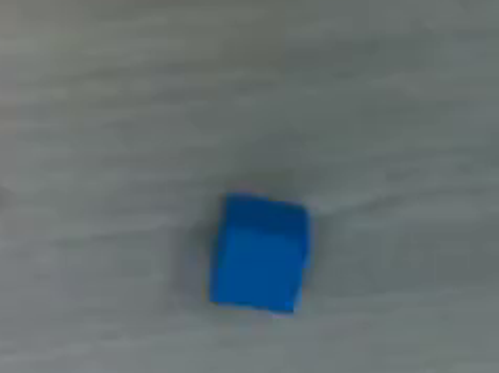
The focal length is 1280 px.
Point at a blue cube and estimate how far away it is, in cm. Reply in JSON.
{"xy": [265, 233], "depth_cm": 37.0}
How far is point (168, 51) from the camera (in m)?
0.375
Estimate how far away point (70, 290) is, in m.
0.401
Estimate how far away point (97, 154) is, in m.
0.385
